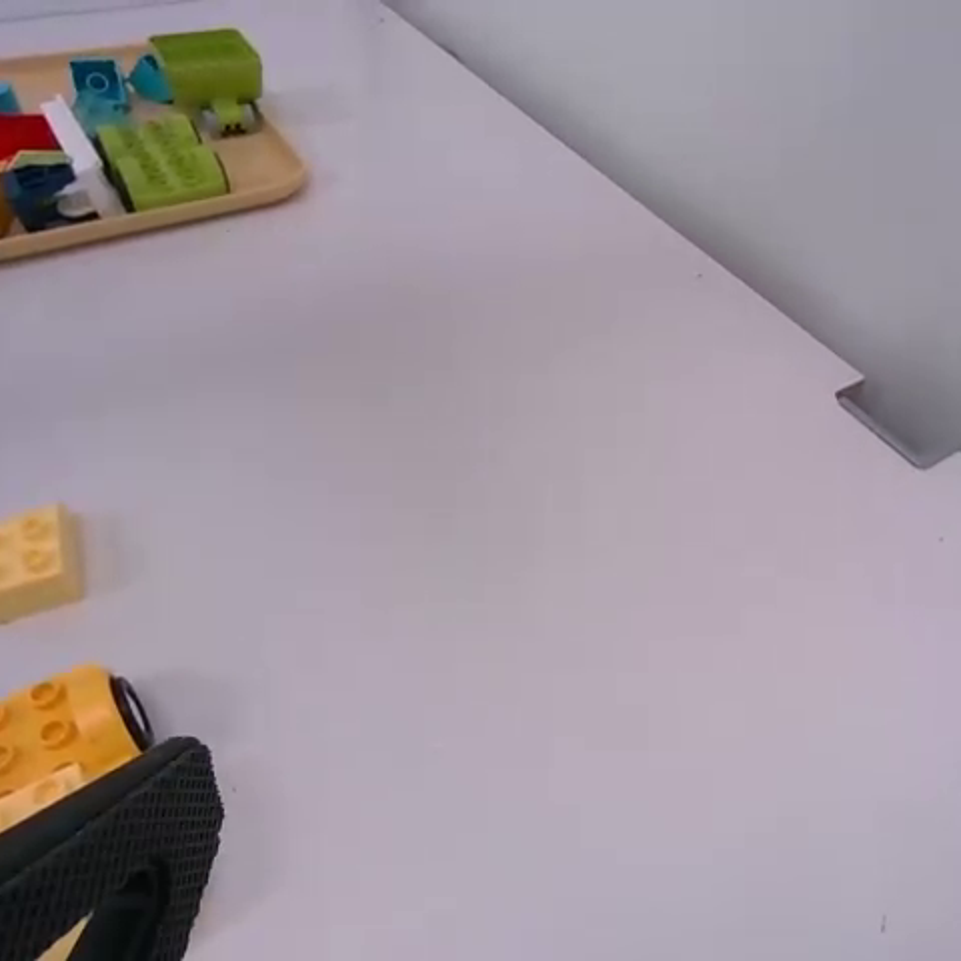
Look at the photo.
To line up with the car seen at (49, 741), the gripper must shift left.
To be level with the car seen at (49, 741), the gripper must still advance 118 millimeters.
